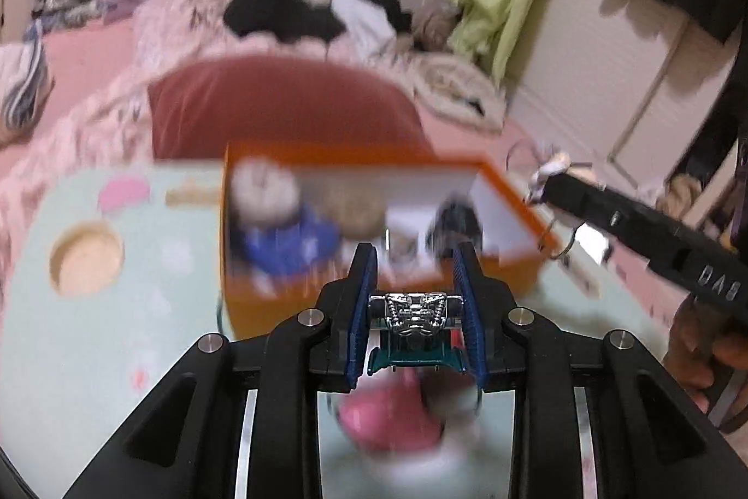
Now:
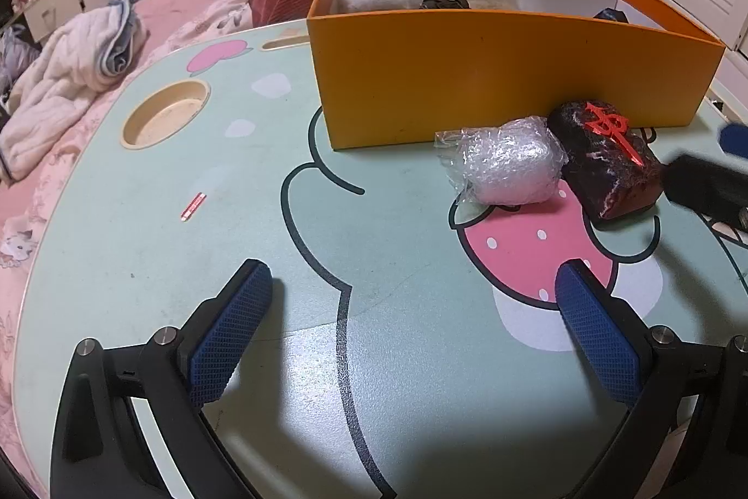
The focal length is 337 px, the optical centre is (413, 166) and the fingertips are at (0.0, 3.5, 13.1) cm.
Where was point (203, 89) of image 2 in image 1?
[116, 241]
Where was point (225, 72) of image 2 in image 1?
[135, 225]
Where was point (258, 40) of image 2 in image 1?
[159, 187]
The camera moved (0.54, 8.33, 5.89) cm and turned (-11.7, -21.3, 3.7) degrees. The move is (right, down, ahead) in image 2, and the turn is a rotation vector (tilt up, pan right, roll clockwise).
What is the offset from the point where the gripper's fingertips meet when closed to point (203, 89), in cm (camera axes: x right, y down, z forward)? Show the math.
Match in image 1: (116, 241)
Lens distortion: too large to triangulate
Depth ≈ 20.9 cm
Right of the camera ≈ -15.5 cm
Down from the camera ≈ -5.6 cm
Offset = (right, down, depth) - fingertips = (-15.5, -5.6, 20.9) - (0.0, 3.5, 13.1) = (-15.5, -9.1, 7.8) cm
Between the fingers? no
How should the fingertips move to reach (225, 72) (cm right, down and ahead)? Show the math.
Match in image 1: (135, 225)
Lens distortion: too large to triangulate
Depth ≈ 22.2 cm
Right of the camera ≈ -14.4 cm
Down from the camera ≈ -7.1 cm
Offset = (right, down, depth) - fingertips = (-14.4, -7.1, 22.2) - (0.0, 3.5, 13.1) = (-14.4, -10.6, 9.1) cm
Between the fingers? no
